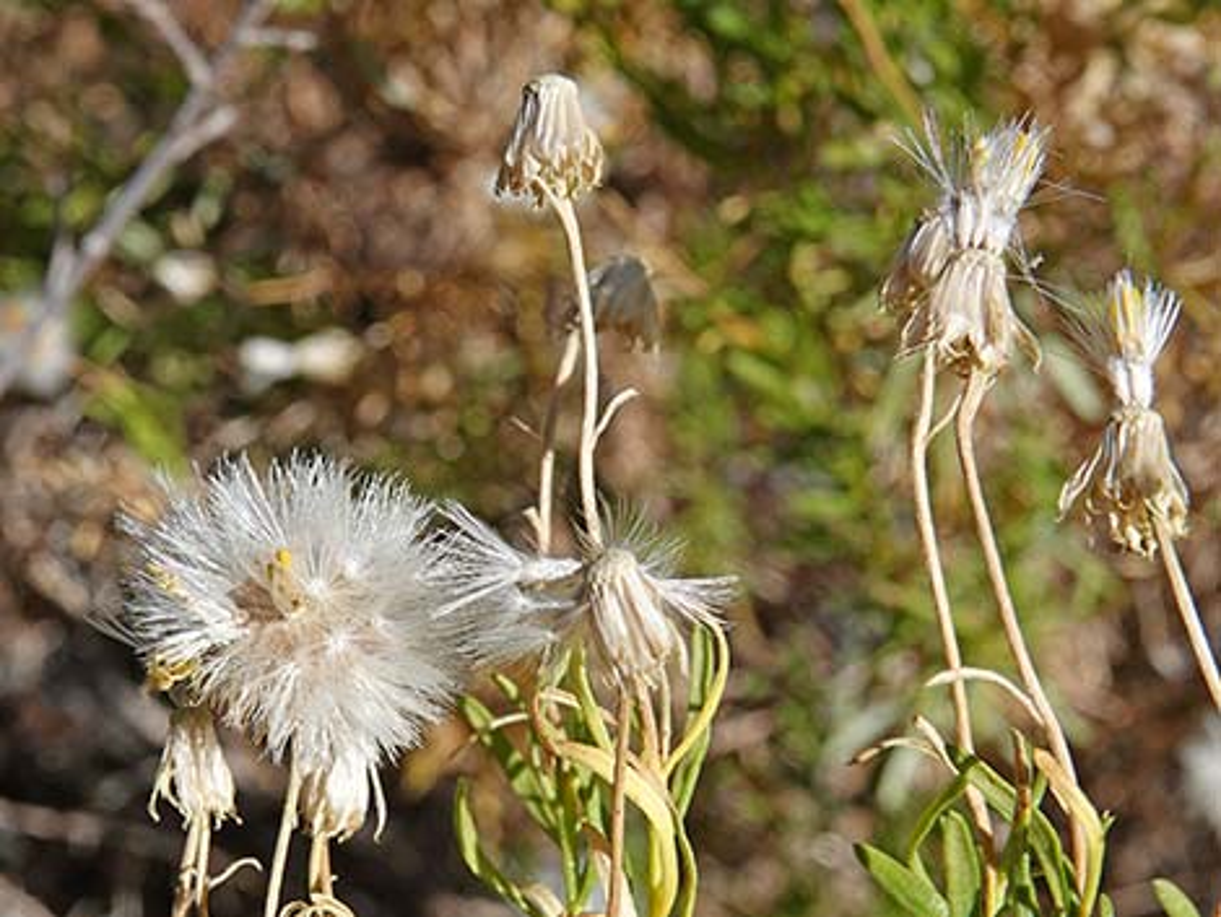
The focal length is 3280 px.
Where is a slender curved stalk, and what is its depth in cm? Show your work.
Pixel: (1009, 606)
Endpoints: (967, 377), (1082, 881)
Apparent span = √((1082 - 967)² + (881 - 377)²) = 517 px
Physical span ≈ 4.4 cm
Depth = focal length · physical span / apparent span = 3280 · 4.4 / 517 = 27.9 cm
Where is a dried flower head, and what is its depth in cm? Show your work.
Pixel: (300, 609)
Endpoints: (164, 515), (440, 710)
Apparent span = √((440 - 164)² + (710 - 515)²) = 338 px
Physical span ≈ 3.1 cm
Depth = focal length · physical span / apparent span = 3280 · 3.1 / 338 = 30.1 cm
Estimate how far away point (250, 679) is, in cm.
29.6
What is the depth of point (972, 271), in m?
0.281
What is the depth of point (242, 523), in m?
0.309
